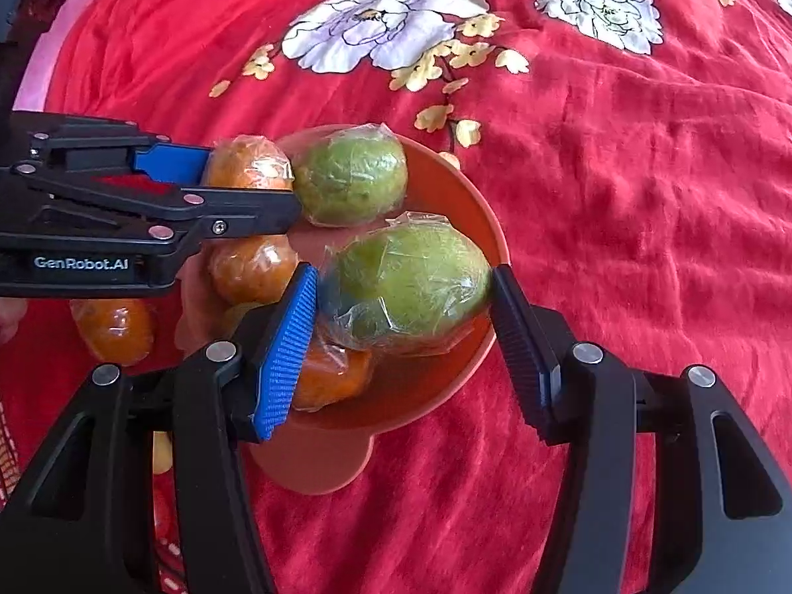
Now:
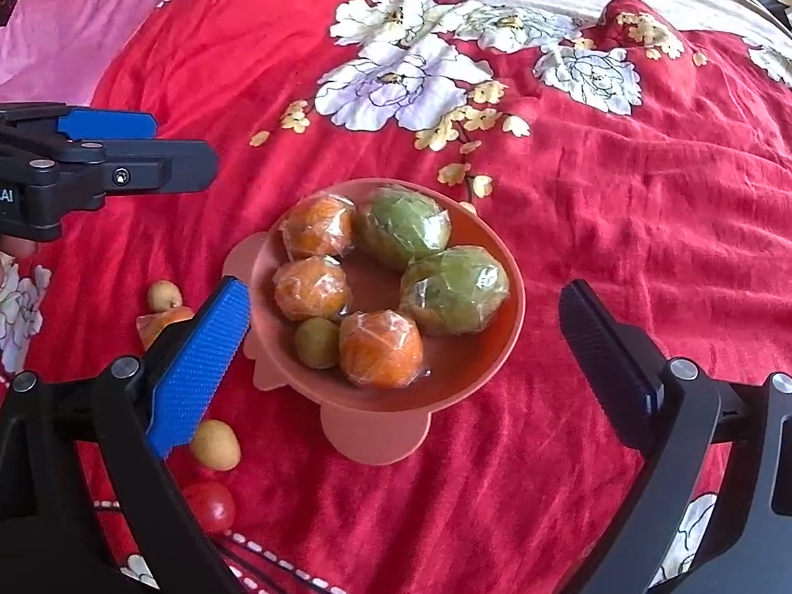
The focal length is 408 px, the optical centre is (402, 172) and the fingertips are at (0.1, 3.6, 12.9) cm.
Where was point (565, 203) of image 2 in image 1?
[572, 154]
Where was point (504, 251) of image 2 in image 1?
[487, 215]
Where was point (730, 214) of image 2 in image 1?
[773, 177]
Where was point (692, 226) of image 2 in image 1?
[730, 190]
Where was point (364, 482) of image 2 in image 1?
[301, 507]
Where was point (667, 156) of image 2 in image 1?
[697, 101]
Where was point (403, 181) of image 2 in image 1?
[372, 128]
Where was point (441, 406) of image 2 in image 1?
[390, 427]
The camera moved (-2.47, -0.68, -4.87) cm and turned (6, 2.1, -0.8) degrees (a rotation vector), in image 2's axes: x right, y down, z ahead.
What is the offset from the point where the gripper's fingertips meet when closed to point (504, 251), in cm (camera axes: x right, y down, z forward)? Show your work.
In image 1: (487, 215)
Lens distortion: small
With the camera's turn undone = (487, 215) rotated by (-6, -2.1, 0.8) degrees = (472, 259)
Parallax in x = 472 − 504 = -32 px
Pixels from centre = 472 − 402 = 70 px
Depth = (focal length × move right − pixels from centre × move ahead) ÷ parallax = (408 × (-2.47) − 70 × (-4.87)) ÷ (-32) = (-1007.76 − (-340.9)) ÷ (-32) = -666.86 ÷ (-32) = 20.8 cm
Right of the camera ≈ 5.4 cm
Down from the camera ≈ 4.2 cm
From the fingertips = (right, down, depth) − fingertips = (5.4, 4.2, 20.8) − (0.1, 3.6, 12.9) = (5.3, 0.6, 7.9) cm
Between the fingers? no
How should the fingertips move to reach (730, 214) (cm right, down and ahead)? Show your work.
In image 1: (773, 177)
Lens distortion: too large to triangulate
Depth by eye ≈ 20.3 cm
Right of the camera ≈ 21.6 cm
Down from the camera ≈ 2.8 cm
From the fingertips = (right, down, depth) − fingertips = (21.6, 2.8, 20.3) − (0.1, 3.6, 12.9) = (21.5, -0.8, 7.4) cm
Between the fingers? no
